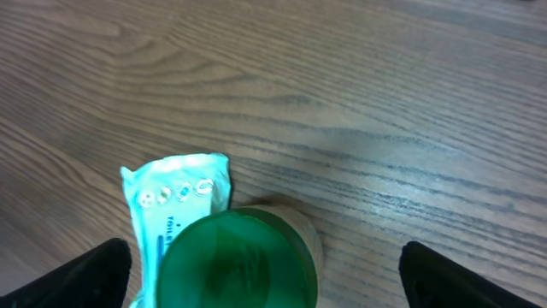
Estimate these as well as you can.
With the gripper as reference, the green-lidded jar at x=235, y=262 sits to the left.
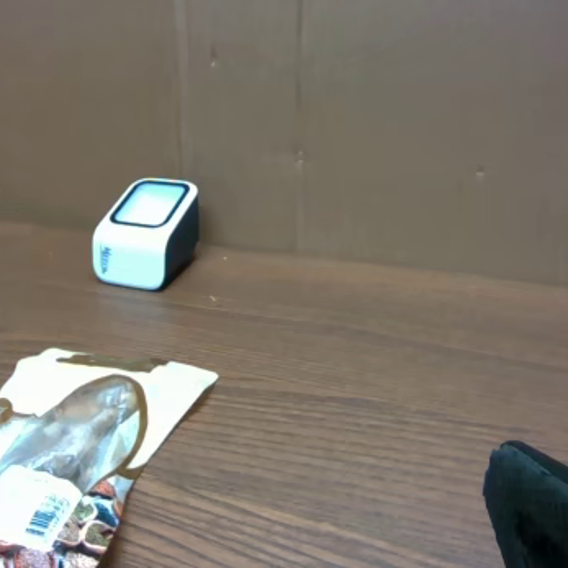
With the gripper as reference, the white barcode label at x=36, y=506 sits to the left.
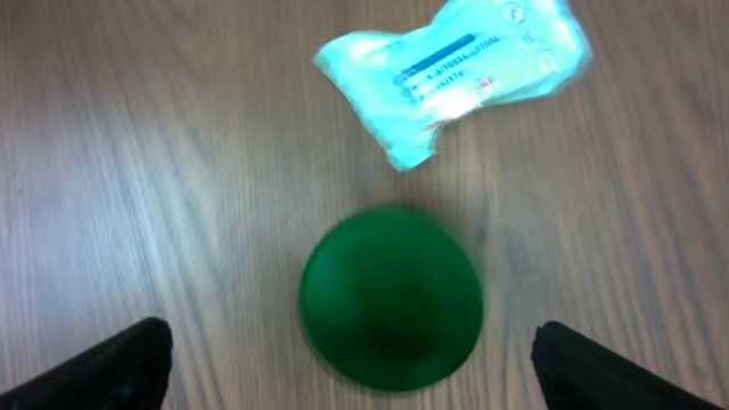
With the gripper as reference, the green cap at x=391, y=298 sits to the right.
